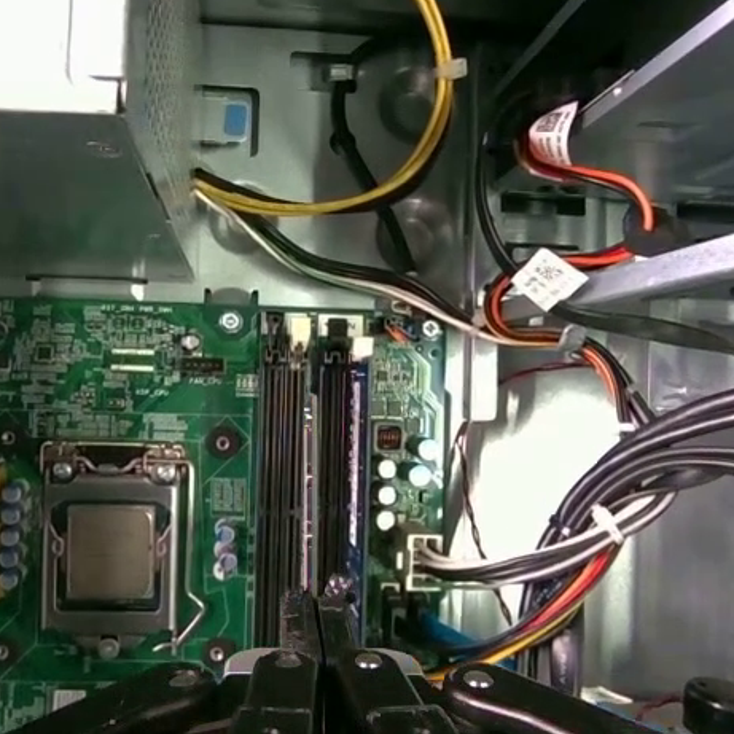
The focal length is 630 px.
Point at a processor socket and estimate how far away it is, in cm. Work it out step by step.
Location: (112, 554)
Opposite edges: (109, 503), (109, 602)
Size in the image = 602 − 503 = 99 px
Real size ≈ 3.4 cm
Distance from the camera = focal length × real size / size in the image = 630 × 3.4 / 99 = 21.6 cm
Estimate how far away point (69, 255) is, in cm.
18.7
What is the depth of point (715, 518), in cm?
25.5
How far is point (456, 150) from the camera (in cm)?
24.3
